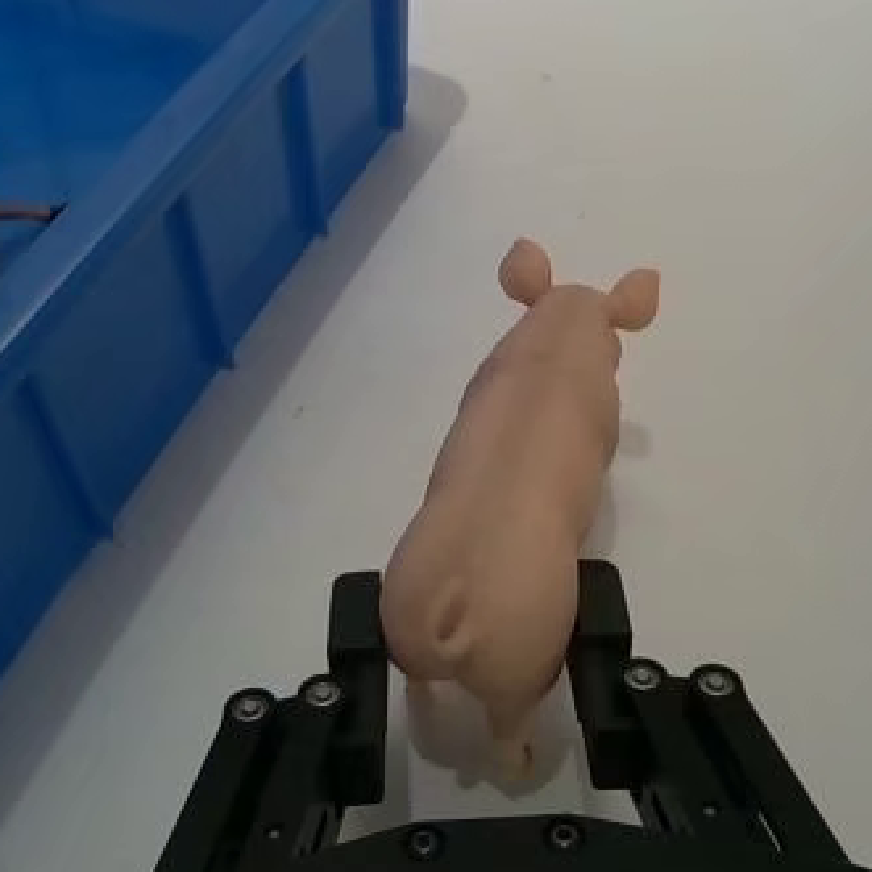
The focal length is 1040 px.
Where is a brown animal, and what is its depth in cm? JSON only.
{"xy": [483, 575], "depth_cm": 15.7}
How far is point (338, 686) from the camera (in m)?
0.148
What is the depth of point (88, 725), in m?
0.181
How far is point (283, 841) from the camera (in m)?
0.121
